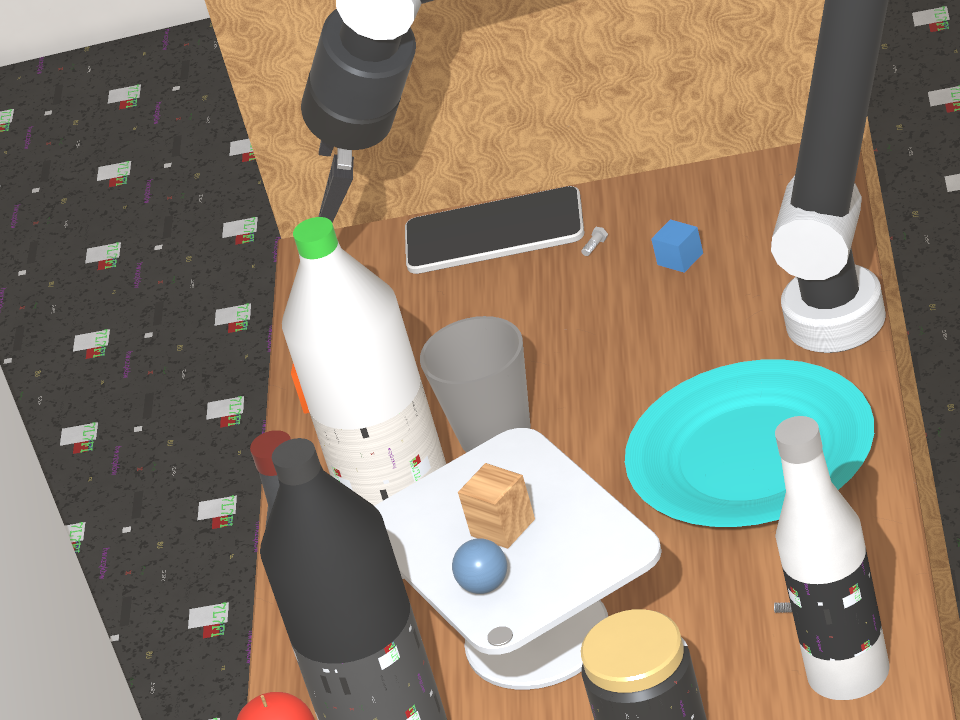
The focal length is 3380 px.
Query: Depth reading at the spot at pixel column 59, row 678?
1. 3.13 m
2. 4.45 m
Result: 1
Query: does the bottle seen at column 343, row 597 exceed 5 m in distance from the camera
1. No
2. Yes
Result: 1
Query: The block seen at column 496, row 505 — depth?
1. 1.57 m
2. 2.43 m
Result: 2
